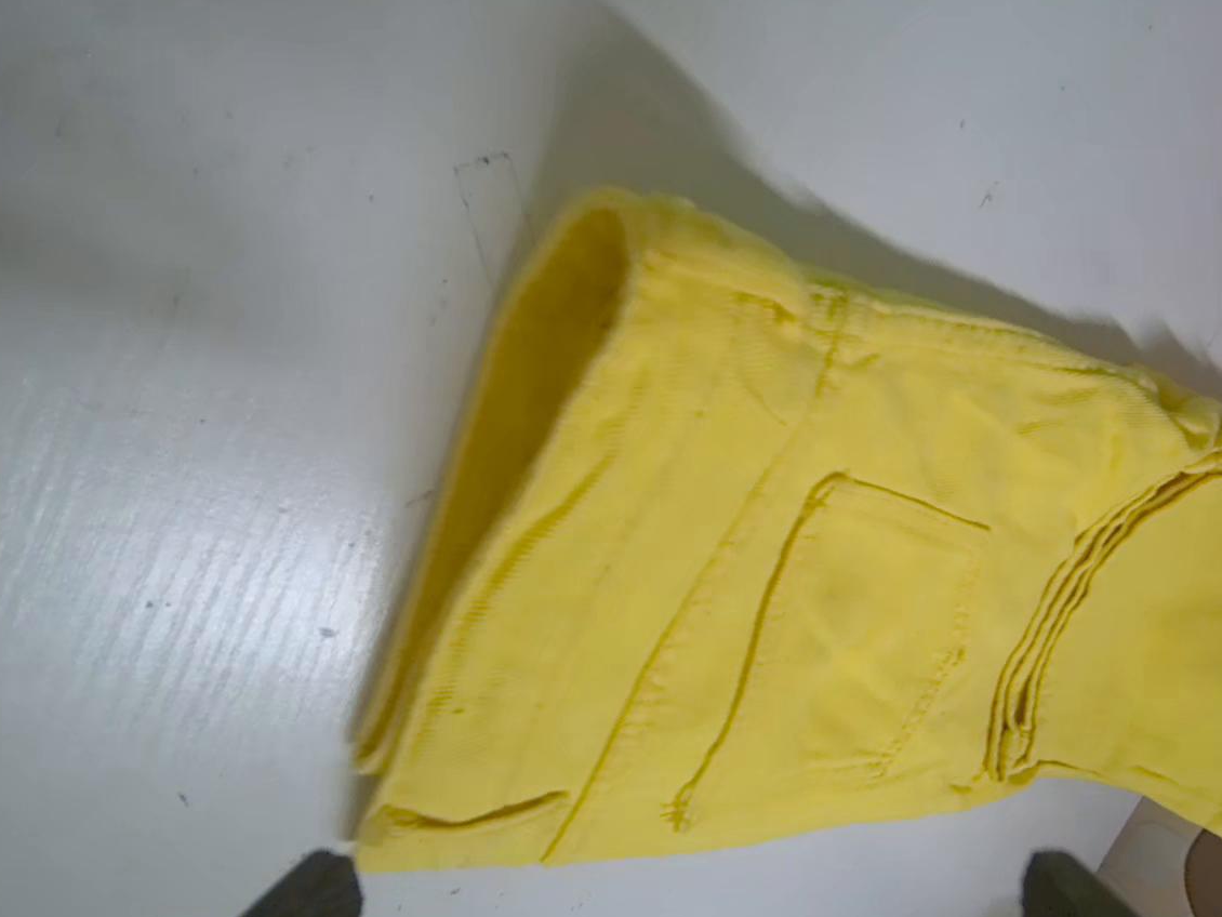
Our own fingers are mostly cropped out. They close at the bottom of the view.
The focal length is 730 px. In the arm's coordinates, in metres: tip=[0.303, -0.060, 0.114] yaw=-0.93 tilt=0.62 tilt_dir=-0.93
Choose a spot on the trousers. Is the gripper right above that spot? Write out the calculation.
Trousers: pixel (779, 565)
Spot straight below the gripper: (425, 542)
Gap right in the image ≈ 0.102 m
Gap up in the image ≈ -0.037 m
Image right, in the arm's axes = (cos(yaw), sin(yaw)) = (cos(-0.93), sin(-0.93)) = (0.598, -0.802)
Image up, in the arm's axes = (-sin(yaw), cos(yaw)) = (0.802, 0.598)
Move = gap right × image right + gap up × image up = 0.102 × (0.598, -0.802) + (-0.037) × (0.802, 0.598) = (0.031, -0.104) m
Goal = tip + move = (0.303, -0.060) + (0.031, -0.104) = (0.334, -0.164) m
Length of the move = √(0.031² + (-0.104)²) = 0.109 m
Lined up (within 0.02 m)? 0.109 ≥ 0.02, so no
